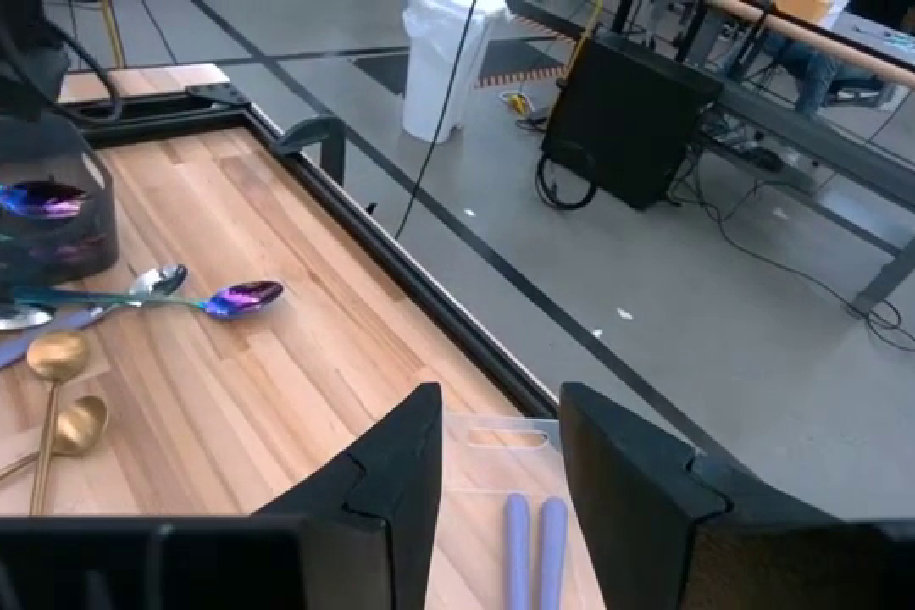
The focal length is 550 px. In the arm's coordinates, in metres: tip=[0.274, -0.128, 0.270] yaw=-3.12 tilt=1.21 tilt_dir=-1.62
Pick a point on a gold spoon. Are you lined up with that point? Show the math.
Gold spoon: at (82, 417)
Spot straight below the gripper: below the image
Offset right in the image ≈ -0.226 m
Offset up in the image ≈ 0.163 m
Image right, in the arm's axes = (cos(yaw), sin(yaw)) = (cos(-3.12), sin(-3.12)) = (-1.000, -0.022)
Image up, in the arm's axes = (-sin(yaw), cos(yaw)) = (0.022, -1.000)
Move = offset right × image right + offset up × image up = -0.226 × (-1.000, -0.022) + 0.163 × (0.022, -1.000) = (0.230, -0.158) m
New position = tip + move = (0.274, -0.128) + (0.230, -0.158) = (0.504, -0.286) m
Length of the move = √(0.230² + (-0.158)²) = 0.279 m
Lined up (within 0.02 m)? 0.279 ≥ 0.02, so no
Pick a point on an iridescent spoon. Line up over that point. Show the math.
Iridescent spoon: at (241, 299)
Spot straight below the gripper: below the image
Offset right in the image ≈ -0.152 m
Offset up in the image ≈ 0.286 m
Image right, in the arm's axes = (cos(yaw), sin(yaw)) = (cos(-3.12), sin(-3.12)) = (-1.000, -0.022)
Image up, in the arm's axes = (-sin(yaw), cos(yaw)) = (0.022, -1.000)
Move = offset right × image right + offset up × image up = -0.152 × (-1.000, -0.022) + 0.286 × (0.022, -1.000) = (0.158, -0.283) m
New position = tip + move = (0.274, -0.128) + (0.158, -0.283) = (0.432, -0.411) m
Length of the move = √(0.158² + (-0.283)²) = 0.324 m
Already lined up (within 0.02 m)? 0.324 ≥ 0.02, so no
